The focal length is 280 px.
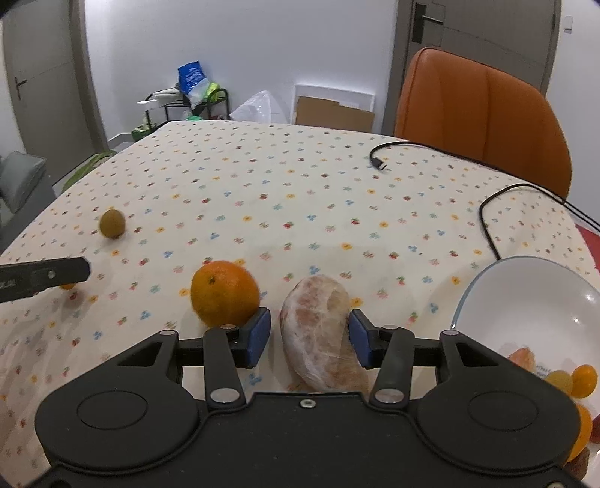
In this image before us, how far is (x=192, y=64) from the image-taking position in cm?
137.2

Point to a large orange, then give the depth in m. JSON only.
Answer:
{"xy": [224, 294], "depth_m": 0.144}

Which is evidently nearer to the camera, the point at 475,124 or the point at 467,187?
the point at 467,187

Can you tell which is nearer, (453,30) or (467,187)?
(467,187)

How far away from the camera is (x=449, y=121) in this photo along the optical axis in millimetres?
413

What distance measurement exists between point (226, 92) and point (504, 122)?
161.8cm

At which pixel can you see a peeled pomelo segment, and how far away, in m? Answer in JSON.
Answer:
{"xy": [319, 334], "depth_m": 0.122}

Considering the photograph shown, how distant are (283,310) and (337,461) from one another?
0.107 meters

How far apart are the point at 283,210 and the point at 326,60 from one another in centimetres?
143.4

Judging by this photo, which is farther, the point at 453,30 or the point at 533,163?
the point at 453,30

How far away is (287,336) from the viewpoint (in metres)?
0.127

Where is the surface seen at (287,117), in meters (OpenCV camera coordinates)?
(-0.122, -0.775, 1.537)

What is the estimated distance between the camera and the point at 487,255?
212 millimetres

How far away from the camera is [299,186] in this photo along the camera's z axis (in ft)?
0.894

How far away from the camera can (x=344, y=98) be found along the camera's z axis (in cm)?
138.1

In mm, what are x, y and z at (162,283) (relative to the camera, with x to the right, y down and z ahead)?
(-106, 25, 184)

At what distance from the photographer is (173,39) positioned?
1364mm

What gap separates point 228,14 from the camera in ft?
3.898

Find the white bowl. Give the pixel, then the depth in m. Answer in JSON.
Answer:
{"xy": [525, 297], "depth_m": 0.156}

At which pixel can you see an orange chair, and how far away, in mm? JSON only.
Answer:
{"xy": [484, 109], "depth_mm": 428}

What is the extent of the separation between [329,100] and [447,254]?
1429 mm
